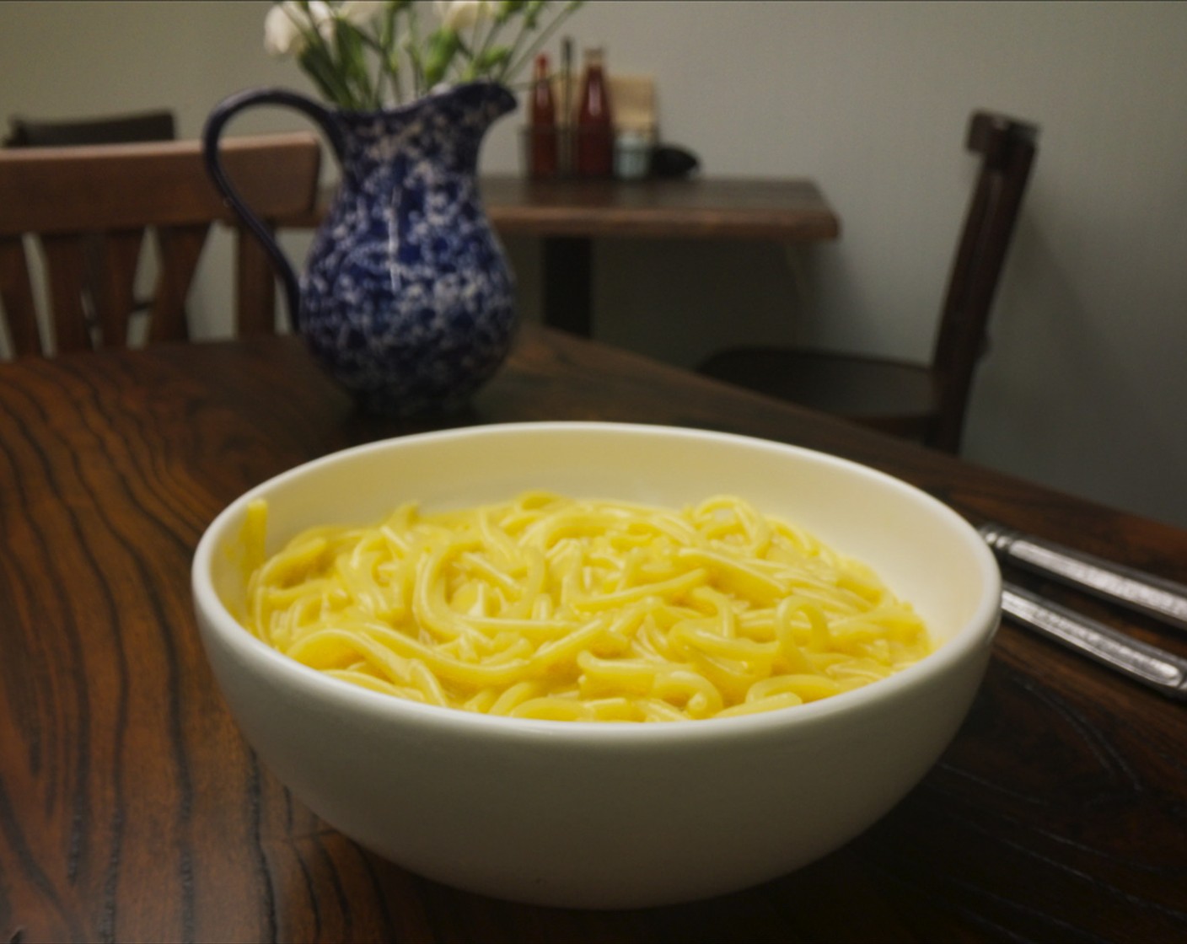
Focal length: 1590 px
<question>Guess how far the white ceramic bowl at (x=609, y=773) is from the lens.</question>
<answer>0.385 meters</answer>
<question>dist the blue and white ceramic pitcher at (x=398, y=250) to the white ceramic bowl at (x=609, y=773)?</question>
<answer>0.527 meters</answer>
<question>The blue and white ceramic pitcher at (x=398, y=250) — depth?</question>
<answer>0.862 meters</answer>
